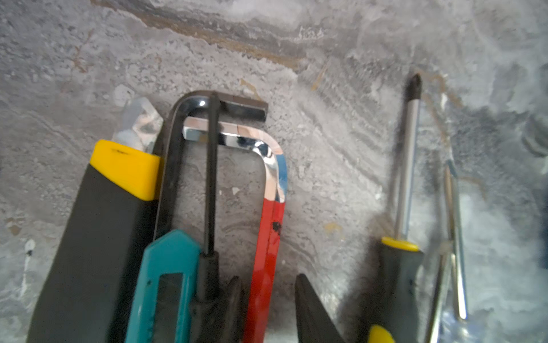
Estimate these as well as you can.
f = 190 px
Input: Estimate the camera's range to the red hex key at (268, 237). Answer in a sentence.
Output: Its depth is about 8.7cm.
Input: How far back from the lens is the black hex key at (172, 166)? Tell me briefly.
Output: About 9.1cm.
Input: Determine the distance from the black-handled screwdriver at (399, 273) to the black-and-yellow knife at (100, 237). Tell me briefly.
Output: Just about 13.1cm.
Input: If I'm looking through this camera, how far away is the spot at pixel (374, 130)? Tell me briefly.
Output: 9.6cm or so.
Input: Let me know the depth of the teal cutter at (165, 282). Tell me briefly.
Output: 8.8cm from the camera.
